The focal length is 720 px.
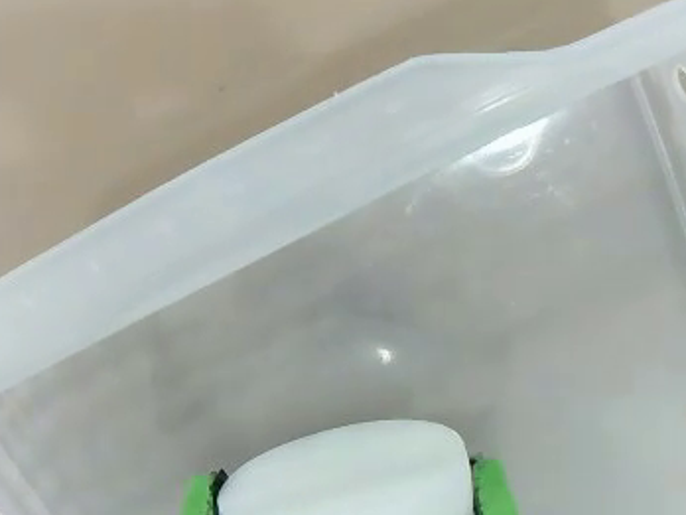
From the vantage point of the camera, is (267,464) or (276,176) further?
(267,464)

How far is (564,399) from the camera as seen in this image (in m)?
0.170

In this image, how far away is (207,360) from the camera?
163 millimetres

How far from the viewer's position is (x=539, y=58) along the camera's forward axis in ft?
0.257

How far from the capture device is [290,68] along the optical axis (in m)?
0.149

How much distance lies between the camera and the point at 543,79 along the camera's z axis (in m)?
0.079

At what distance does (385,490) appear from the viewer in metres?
0.130

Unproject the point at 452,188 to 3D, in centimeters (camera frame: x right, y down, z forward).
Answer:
(2.4, -1.5, 15.6)

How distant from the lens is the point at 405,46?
149 millimetres

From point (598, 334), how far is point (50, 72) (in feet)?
0.464

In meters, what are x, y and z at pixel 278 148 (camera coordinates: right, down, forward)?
(-0.007, -0.012, 0.079)

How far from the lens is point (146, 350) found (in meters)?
0.162

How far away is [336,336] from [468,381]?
0.034 meters

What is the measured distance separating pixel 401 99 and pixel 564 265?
0.097 meters

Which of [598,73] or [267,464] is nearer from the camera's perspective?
[598,73]

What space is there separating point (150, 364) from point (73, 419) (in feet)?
0.085

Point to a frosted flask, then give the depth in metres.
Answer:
(347, 510), 0.127 metres

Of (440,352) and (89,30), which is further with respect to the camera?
(440,352)
